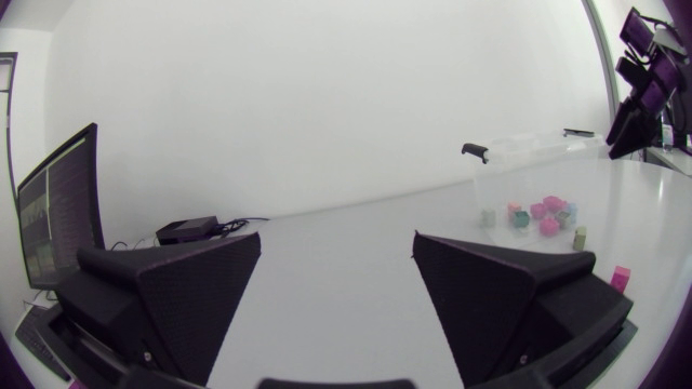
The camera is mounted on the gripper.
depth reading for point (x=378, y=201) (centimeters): 78.4
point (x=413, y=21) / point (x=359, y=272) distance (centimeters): 76.9
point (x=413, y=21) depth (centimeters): 67.1
